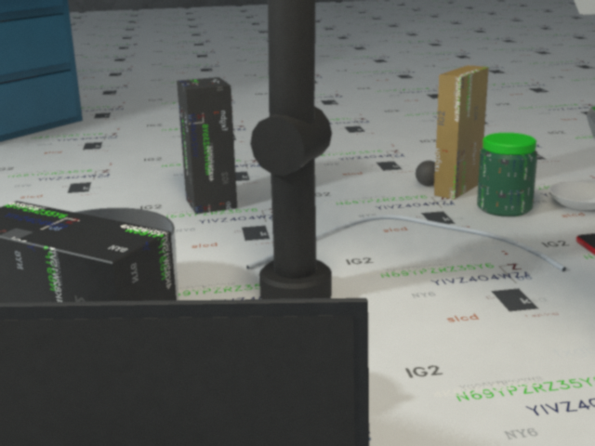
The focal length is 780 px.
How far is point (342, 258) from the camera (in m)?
1.009
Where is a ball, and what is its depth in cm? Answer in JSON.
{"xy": [426, 173], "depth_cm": 124.8}
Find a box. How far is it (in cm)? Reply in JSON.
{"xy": [459, 129], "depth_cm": 117.3}
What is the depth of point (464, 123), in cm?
118.1
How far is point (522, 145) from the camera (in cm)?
109.6
